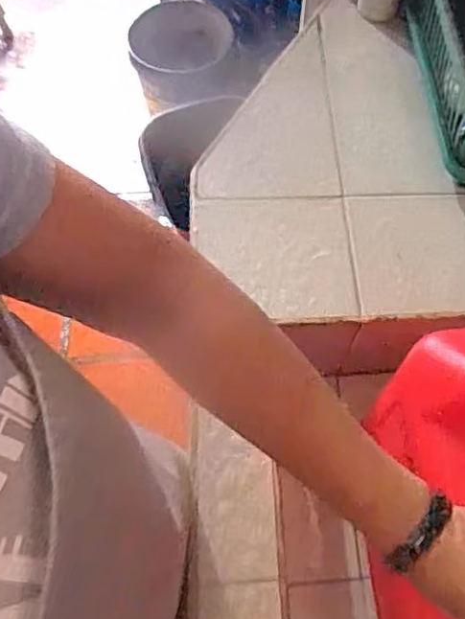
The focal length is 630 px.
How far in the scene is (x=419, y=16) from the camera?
89.0 centimetres

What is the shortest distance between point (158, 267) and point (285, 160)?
52.4 cm

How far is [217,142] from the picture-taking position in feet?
2.867

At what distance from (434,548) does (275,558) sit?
27.6 cm

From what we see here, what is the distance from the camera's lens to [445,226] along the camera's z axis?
2.663ft

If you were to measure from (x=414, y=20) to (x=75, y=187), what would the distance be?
0.764 metres

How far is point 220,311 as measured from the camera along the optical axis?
0.410 metres

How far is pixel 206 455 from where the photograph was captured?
0.711 meters

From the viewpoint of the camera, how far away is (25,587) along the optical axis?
0.263 meters

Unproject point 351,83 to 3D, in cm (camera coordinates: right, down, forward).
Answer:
(18.7, -35.6, 92.6)

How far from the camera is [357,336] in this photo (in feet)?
2.599

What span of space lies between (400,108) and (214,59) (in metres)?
0.984

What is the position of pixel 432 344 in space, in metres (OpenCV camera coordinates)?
(0.192, 0.030, 0.586)

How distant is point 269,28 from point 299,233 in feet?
4.201

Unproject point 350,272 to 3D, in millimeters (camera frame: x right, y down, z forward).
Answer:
(155, -52, 796)

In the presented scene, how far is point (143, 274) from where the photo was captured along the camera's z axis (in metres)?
0.390

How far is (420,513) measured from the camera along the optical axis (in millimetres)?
421
